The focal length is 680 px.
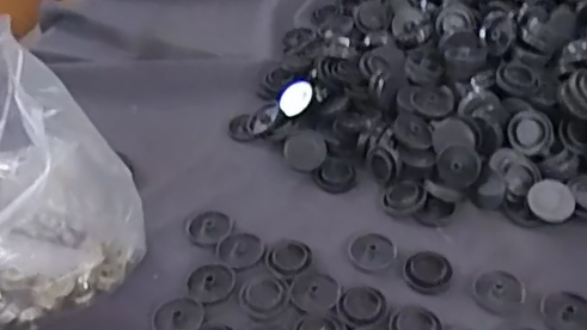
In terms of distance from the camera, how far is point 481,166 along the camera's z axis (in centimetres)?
51.1

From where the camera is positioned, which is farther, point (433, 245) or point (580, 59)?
point (580, 59)

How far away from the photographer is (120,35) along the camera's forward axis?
76.7 centimetres

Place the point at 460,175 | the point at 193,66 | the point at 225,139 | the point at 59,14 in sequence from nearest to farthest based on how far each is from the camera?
the point at 460,175 → the point at 225,139 → the point at 193,66 → the point at 59,14

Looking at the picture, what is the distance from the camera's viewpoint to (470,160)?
0.513 meters

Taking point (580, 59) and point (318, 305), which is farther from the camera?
point (580, 59)

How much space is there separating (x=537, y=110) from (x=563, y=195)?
0.240 feet

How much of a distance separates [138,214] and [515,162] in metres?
0.282

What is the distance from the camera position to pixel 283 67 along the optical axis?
0.637m

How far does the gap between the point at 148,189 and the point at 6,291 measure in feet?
0.447

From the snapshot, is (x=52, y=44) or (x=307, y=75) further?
(x=52, y=44)

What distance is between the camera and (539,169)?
0.515 m

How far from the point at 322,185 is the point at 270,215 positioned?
0.052 meters

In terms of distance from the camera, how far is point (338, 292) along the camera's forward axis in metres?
0.460

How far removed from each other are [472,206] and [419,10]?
212 mm

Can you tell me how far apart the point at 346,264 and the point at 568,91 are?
0.222 metres

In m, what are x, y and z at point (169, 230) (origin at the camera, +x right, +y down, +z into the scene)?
(-0.093, 0.049, 0.514)

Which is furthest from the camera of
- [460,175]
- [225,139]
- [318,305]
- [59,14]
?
[59,14]

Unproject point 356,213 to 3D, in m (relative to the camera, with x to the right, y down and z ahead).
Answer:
(0.048, 0.037, 0.520)

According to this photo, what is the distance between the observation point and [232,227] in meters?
0.515

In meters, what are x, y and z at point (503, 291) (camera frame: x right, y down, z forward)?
(0.140, 0.084, 0.451)

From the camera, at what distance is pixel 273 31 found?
2.359ft

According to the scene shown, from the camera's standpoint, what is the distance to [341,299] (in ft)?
1.494
